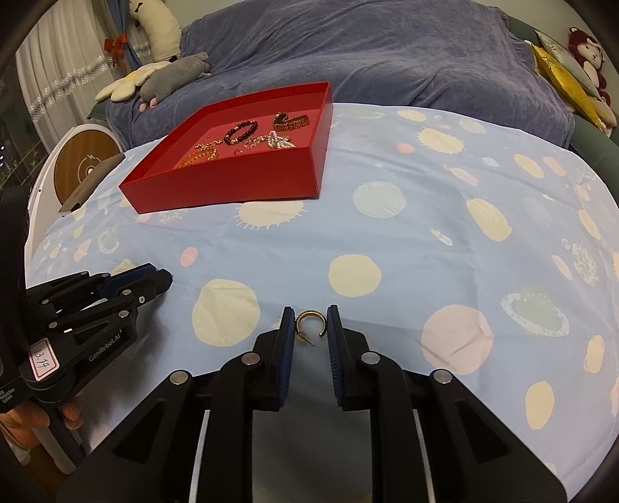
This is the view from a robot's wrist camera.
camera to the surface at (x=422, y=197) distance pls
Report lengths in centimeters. 18.9 centimeters
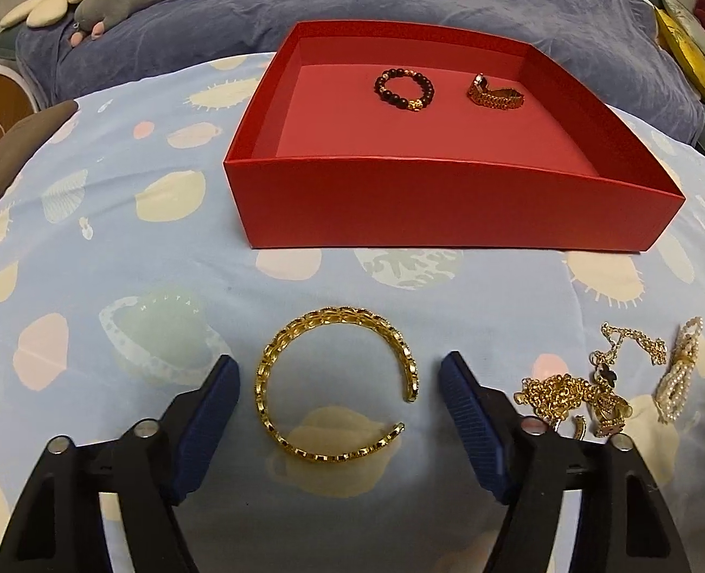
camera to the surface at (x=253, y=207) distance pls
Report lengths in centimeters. 12.8 centimeters
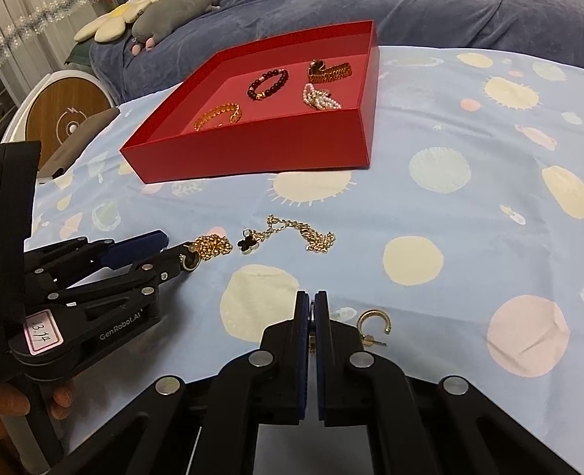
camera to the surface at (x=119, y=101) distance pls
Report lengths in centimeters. 109.3 centimeters
